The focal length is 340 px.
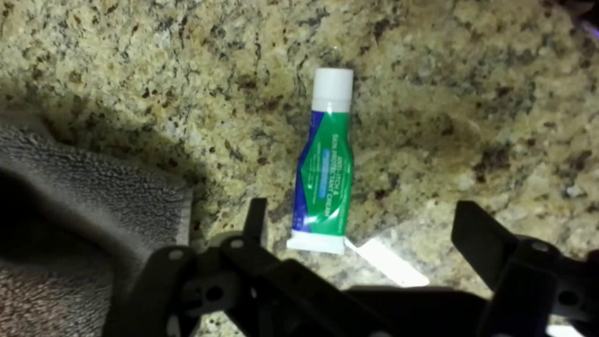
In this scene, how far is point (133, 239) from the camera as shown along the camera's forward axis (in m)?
0.22

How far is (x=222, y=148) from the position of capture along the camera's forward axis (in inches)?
9.39

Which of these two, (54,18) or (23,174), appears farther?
(54,18)

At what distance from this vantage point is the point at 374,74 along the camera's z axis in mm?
213

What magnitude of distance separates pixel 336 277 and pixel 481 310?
0.15 metres

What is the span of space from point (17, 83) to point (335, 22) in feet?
0.81

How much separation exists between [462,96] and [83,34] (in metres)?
0.26

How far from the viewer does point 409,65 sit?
20.8cm

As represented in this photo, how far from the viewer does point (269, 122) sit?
0.753 feet

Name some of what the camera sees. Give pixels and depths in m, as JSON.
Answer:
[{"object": "green tube", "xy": [327, 173], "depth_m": 0.210}]

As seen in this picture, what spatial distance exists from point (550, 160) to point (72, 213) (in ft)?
0.95

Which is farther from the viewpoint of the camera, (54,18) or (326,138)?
(54,18)

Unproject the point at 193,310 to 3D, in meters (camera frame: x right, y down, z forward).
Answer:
(-0.034, 0.045, 0.111)

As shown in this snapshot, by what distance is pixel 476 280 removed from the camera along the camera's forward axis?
0.707 feet

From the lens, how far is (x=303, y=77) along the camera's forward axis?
22.1 centimetres

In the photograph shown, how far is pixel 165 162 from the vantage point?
249 mm

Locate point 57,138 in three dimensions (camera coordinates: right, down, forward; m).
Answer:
(-0.187, -0.024, 0.266)

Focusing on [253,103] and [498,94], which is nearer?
[498,94]
